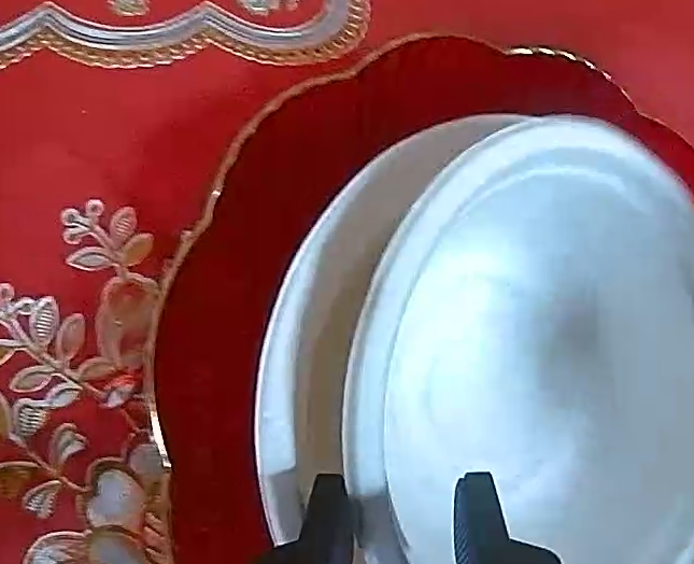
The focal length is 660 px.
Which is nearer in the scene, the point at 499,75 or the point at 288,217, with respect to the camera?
the point at 288,217

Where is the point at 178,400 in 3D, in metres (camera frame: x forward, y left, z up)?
(0.128, 0.034, -0.023)

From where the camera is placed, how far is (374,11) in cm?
22.2

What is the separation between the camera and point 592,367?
0.594 ft

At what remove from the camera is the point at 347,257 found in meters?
0.126

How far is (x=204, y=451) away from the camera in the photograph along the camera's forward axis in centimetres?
12.8

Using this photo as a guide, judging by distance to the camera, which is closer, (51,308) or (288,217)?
(288,217)

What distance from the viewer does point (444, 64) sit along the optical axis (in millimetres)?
168

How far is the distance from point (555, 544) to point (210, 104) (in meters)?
0.161

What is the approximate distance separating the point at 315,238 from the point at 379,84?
0.054 meters

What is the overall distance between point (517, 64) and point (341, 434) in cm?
11.7

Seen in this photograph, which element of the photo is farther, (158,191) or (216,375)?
(158,191)

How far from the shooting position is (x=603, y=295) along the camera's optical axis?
179mm

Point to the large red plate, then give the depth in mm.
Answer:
[263, 220], 142 mm

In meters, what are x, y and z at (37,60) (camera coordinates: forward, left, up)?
(0.176, 0.094, 0.067)

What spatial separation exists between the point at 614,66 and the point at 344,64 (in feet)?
0.421

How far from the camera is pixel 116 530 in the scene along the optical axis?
0.524ft

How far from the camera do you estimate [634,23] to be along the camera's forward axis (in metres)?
0.275
